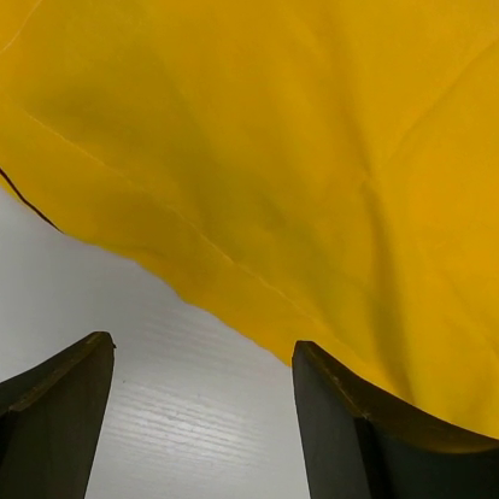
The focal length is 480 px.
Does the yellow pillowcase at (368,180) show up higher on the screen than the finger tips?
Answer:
Yes.
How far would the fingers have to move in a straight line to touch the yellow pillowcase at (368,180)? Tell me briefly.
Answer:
The yellow pillowcase at (368,180) is located 158 millimeters from the end effector's fingertips.
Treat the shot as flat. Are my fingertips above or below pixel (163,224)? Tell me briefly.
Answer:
The fingertips appear below pixel (163,224) in the shot.
